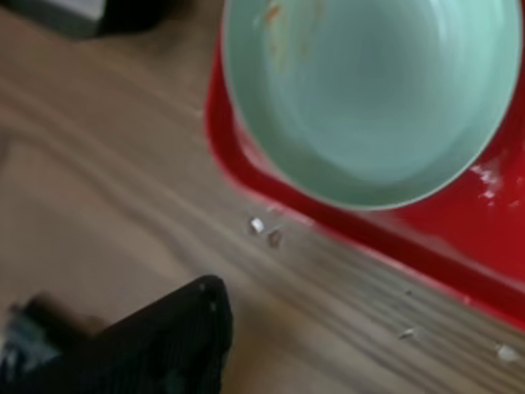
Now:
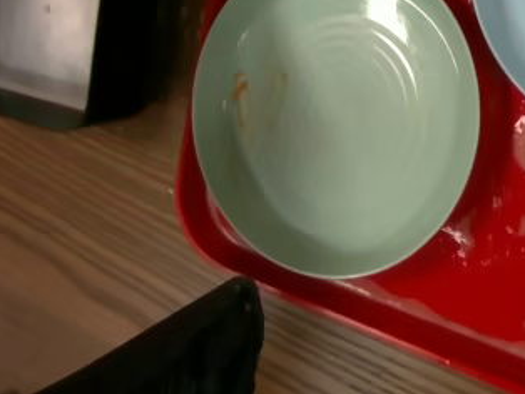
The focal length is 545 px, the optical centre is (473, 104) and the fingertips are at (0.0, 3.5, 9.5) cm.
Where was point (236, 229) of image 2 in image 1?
[264, 155]
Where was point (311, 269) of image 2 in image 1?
[337, 199]
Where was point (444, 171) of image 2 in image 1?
[476, 110]
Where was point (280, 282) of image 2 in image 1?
[305, 210]
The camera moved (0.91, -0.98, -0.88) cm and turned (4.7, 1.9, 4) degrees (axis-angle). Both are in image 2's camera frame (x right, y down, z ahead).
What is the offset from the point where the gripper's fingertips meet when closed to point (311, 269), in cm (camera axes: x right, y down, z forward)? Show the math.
Same point in image 1: (337, 199)
Lens distortion: small, but the point shifts too little to triangulate reliably
Depth ≈ 30.6 cm
Right of the camera = (x − centre x) × depth / focal length = (311 − 473) × 30.6 / 545 = -9.1 cm
Down from the camera = (y − centre y) × depth / focal length = (269 − 104) × 30.6 / 545 = 9.3 cm
From the fingertips = (right, down, depth) − fingertips = (-9.1, 9.3, 30.6) − (0.0, 3.5, 9.5) = (-9.1, 5.8, 21.1) cm
If I closed now, would that point be between the fingertips? no
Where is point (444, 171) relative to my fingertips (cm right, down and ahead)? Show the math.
Same point in image 1: (476, 110)
Lens distortion: small
Without the rotation = (476, 110) rotated by (-4.7, -1.9, -4) degrees = (460, 155)
Parallax in x = 460 − 444 = 16 px
Pixels from centre = 460 − 473 = -13 px
Depth = (focal length × move right − pixels from centre × move ahead) / parallax = (545 × 0.91 − (-13) × (-0.88)) / 16 = (495.95 − 11.44) / 16 = 484.51 / 16 = 30.3 cm
Right of the camera = (x − centre x) × depth / focal length = (444 − 473) × 30.3 / 545 = -1.6 cm
Down from the camera = (y − centre y) × depth / focal length = (171 − 104) × 30.3 / 545 = 3.7 cm
From the fingertips = (right, down, depth) − fingertips = (-1.6, 3.7, 30.3) − (0.0, 3.5, 9.5) = (-1.6, 0.2, 20.8) cm
If I closed now, would that point be between the fingertips? no
